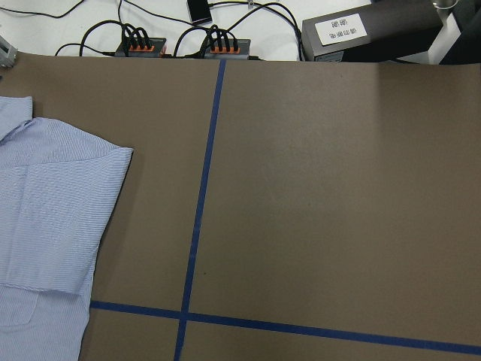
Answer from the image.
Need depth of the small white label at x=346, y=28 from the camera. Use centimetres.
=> Its depth is about 61.1 cm.
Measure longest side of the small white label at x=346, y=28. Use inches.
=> Around 3.1 in long.
